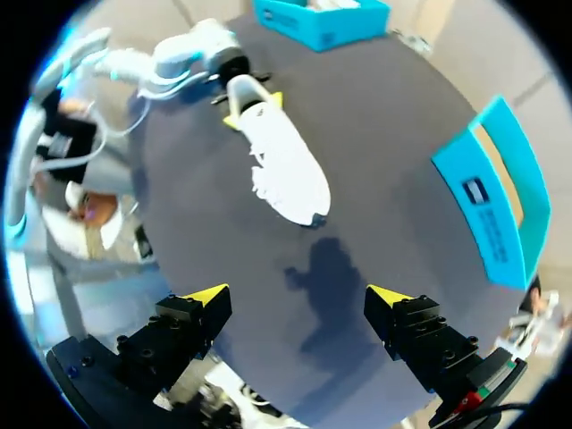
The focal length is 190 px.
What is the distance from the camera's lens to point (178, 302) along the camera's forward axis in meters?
0.07

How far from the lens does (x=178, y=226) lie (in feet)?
1.19

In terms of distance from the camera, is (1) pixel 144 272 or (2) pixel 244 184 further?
(1) pixel 144 272

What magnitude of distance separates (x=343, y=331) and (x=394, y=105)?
1.619 feet

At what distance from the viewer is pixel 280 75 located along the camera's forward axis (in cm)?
36.5

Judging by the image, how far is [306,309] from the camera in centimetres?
32.2

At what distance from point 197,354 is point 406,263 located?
35.2cm

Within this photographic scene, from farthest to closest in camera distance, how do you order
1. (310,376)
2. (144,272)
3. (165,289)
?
(165,289)
(144,272)
(310,376)

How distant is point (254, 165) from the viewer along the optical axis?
1.151 ft

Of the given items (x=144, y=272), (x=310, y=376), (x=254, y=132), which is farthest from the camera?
(x=144, y=272)

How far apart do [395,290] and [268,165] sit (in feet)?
1.04

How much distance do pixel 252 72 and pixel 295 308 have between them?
0.49m

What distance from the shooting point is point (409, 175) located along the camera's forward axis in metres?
0.32

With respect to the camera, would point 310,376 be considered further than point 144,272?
No

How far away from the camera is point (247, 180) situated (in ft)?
1.15

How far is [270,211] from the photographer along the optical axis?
341 mm

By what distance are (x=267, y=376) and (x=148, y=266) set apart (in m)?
0.64

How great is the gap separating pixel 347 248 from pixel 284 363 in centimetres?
28.2

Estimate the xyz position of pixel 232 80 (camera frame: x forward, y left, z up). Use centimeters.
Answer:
(24.5, 11.2, 23.9)

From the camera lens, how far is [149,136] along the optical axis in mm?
400

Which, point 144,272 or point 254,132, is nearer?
point 254,132

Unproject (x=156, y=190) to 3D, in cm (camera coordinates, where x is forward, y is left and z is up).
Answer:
(37.7, 35.9, 7.4)

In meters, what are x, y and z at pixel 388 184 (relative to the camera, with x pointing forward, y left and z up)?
(0.321, -0.170, 0.067)
